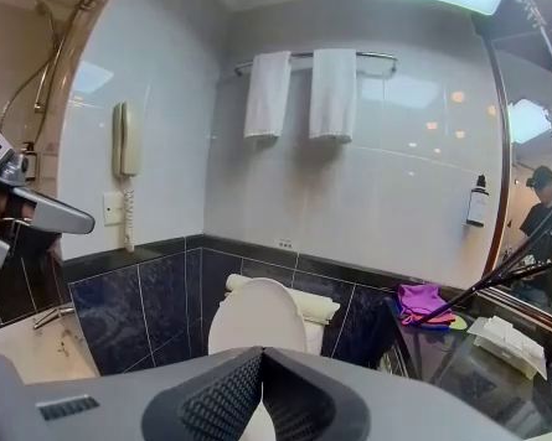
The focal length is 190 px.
Which is nearer in depth, the lid at (256, 315) or the surface at (237, 254)?
Answer:
The lid at (256, 315)
I'm wondering how far the lid at (256, 315) is from the surface at (144, 155).
Answer:
~63.5cm
So which is further, the surface at (411, 171) or the surface at (287, 276)?
Answer:
The surface at (287, 276)
Checking: how far is the surface at (144, 155) from my camera right now?
Answer:
~52.5cm
